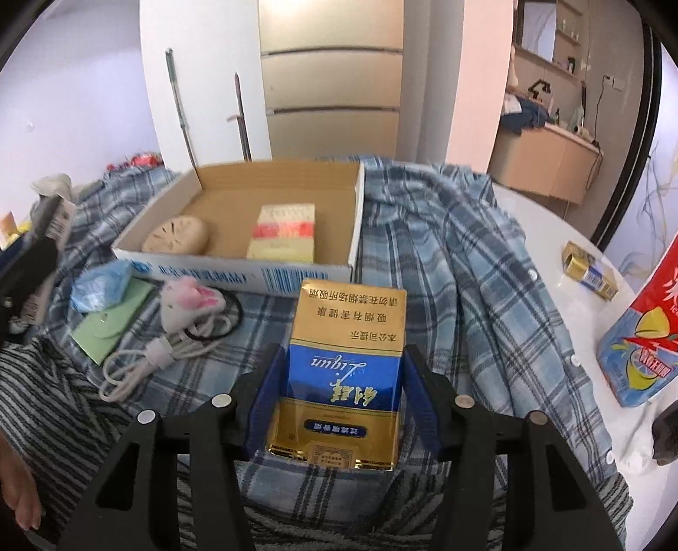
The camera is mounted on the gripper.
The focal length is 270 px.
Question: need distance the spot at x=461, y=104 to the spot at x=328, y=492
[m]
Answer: It's about 1.270 meters.

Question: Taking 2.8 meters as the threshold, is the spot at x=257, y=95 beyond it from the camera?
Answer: No

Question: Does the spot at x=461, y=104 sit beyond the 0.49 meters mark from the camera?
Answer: Yes

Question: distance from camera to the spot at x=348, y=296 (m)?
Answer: Roughly 0.127 meters.

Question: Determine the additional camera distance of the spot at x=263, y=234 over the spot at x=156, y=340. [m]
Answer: The spot at x=263, y=234 sits 0.076 meters further back.

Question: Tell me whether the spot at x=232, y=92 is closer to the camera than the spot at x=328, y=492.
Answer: No

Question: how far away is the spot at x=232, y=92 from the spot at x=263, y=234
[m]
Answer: Approximately 1.505 meters.

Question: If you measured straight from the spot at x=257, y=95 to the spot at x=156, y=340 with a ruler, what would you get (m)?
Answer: It comes to 1.546 meters.

